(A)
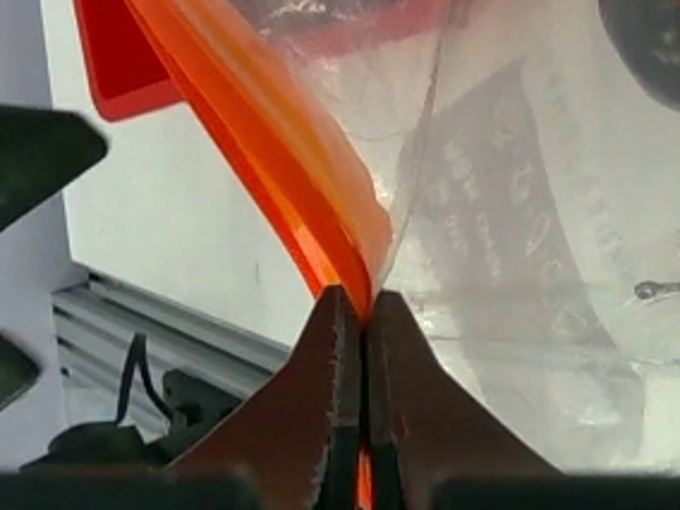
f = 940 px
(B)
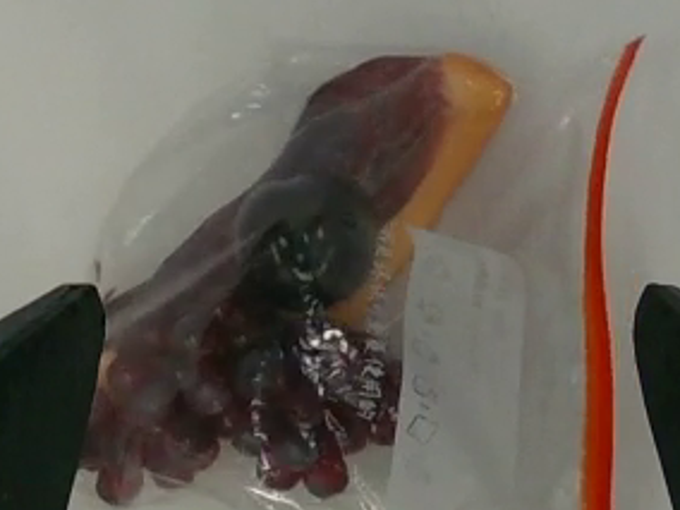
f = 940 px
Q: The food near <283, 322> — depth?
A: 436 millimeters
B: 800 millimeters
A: A
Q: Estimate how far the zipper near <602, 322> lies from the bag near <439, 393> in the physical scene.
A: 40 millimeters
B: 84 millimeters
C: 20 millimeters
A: B
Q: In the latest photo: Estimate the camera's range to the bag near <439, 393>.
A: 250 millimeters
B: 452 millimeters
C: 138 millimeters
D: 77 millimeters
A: B
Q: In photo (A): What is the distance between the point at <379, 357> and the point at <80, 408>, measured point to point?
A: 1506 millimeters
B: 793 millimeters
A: B
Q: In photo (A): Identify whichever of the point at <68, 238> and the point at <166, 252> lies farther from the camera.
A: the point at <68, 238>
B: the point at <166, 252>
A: A
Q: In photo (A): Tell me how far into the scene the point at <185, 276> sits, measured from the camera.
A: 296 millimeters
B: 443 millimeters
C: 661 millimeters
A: C
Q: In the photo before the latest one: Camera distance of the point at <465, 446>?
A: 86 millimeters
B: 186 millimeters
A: A
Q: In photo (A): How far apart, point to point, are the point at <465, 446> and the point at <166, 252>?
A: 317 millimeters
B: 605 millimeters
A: B
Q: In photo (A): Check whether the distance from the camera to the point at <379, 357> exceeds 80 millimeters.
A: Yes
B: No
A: A
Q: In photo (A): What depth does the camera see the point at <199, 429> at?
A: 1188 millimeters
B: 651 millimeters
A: B
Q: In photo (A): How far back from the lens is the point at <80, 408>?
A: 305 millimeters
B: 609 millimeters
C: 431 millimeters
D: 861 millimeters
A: D
